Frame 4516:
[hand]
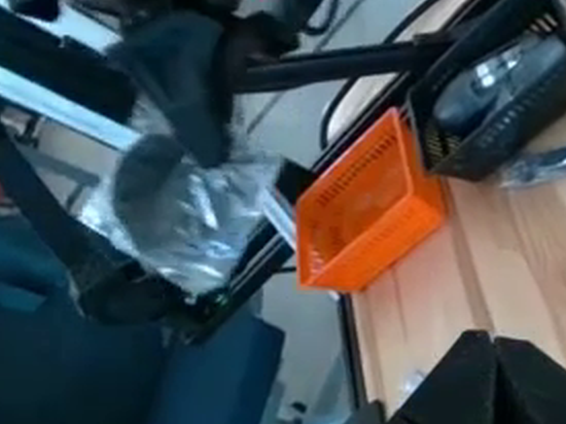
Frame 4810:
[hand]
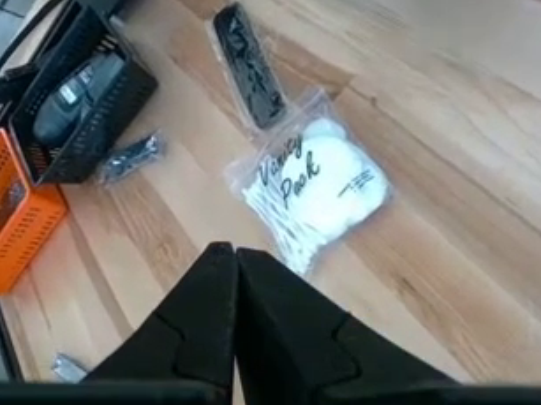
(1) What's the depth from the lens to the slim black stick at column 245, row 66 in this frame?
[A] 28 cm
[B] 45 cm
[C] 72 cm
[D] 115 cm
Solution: B
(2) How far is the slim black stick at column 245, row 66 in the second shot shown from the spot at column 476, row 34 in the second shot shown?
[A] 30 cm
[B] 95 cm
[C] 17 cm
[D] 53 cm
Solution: C
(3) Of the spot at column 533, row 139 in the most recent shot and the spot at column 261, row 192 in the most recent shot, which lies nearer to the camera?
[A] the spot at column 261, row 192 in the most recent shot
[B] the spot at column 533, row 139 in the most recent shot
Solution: B
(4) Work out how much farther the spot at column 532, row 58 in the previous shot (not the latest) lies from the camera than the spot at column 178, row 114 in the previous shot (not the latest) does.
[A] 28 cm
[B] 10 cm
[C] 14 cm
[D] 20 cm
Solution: B
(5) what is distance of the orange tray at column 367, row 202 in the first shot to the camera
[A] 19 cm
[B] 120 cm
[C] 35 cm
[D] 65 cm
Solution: D
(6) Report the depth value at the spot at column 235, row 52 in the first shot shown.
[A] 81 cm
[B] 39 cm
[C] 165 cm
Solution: B
